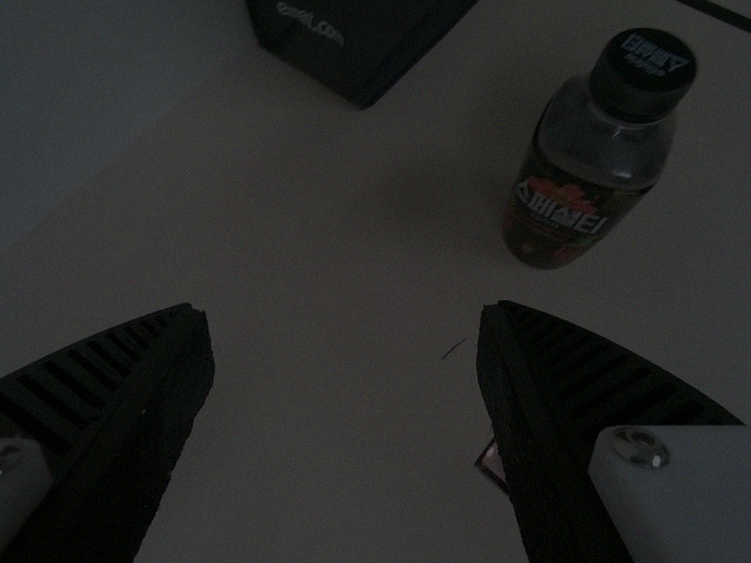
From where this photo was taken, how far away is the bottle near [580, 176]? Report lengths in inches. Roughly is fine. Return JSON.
{"result_in": 9}

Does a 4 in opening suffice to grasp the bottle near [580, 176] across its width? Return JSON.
{"result": true}

